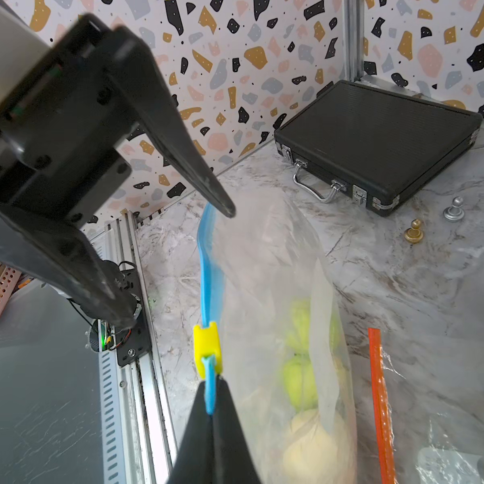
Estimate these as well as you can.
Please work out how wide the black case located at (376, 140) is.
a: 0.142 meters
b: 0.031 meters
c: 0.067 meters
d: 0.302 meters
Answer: d
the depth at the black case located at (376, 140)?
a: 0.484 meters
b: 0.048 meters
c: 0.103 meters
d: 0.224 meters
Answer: a
